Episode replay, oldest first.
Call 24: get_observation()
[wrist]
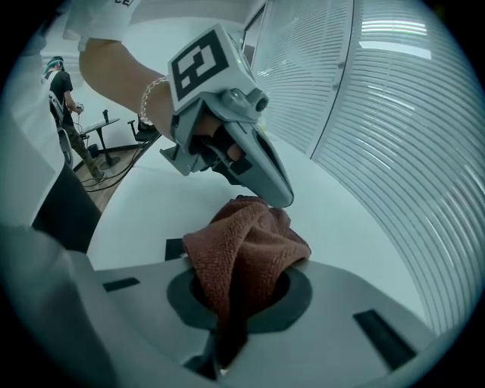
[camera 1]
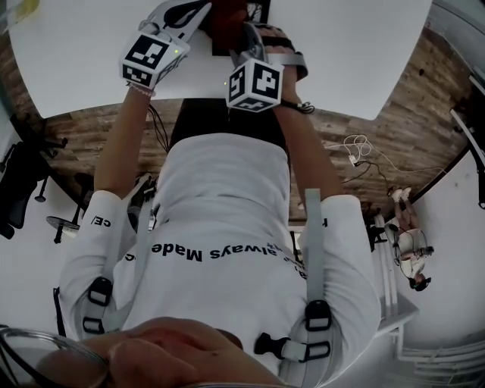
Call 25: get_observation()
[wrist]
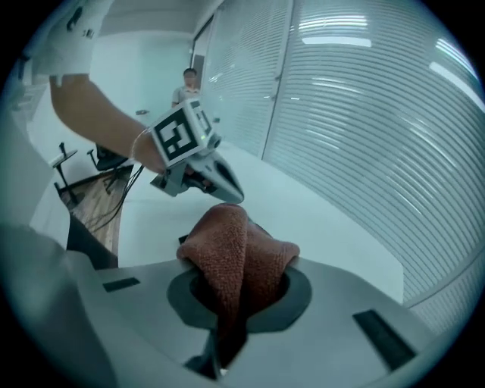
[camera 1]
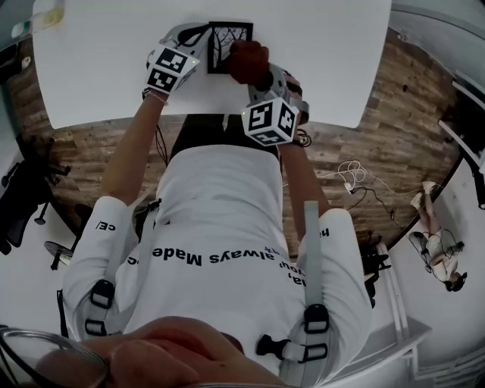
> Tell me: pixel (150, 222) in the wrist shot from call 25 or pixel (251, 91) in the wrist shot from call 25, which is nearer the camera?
Pixel (150, 222) in the wrist shot from call 25
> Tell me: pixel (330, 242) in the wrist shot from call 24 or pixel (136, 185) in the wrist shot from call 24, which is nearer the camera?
Pixel (330, 242) in the wrist shot from call 24
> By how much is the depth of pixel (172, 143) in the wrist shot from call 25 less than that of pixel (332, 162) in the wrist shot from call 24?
25.0cm
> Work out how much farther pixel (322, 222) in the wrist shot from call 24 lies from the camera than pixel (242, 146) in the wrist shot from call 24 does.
11.4cm
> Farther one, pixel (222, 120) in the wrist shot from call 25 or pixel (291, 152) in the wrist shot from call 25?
Pixel (222, 120) in the wrist shot from call 25
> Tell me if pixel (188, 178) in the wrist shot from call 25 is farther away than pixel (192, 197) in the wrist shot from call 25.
No
